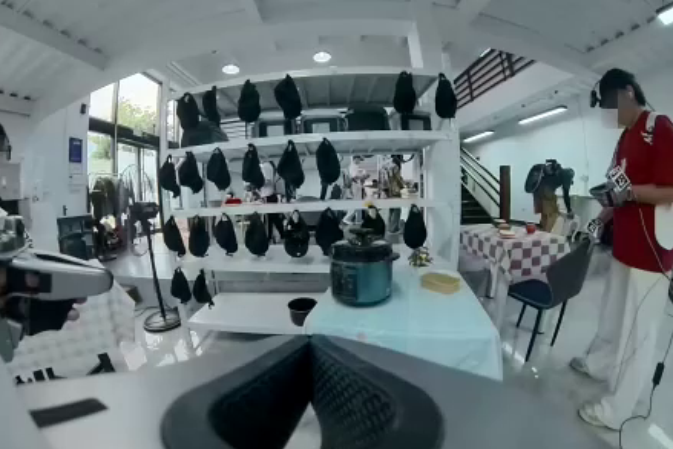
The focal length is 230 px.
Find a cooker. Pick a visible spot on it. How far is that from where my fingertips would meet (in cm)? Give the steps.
Where the fingertips would meet: pixel (302, 334), depth ≈ 10.7 cm
Cooker: pixel (362, 272), depth ≈ 80.3 cm
Ahead = object depth − fingertip depth = 80.3 − 10.7 = 69.6 cm
Right of the fingertips ≈ 17.0 cm
Down from the fingertips ≈ 11.3 cm
Total distance = √(ahead² + right² + down²) = √(69.6² + 17.0² + 11.3²) = 72.5 cm
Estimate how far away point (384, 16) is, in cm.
161.9
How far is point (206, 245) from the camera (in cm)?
147.9
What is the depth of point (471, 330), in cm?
60.5
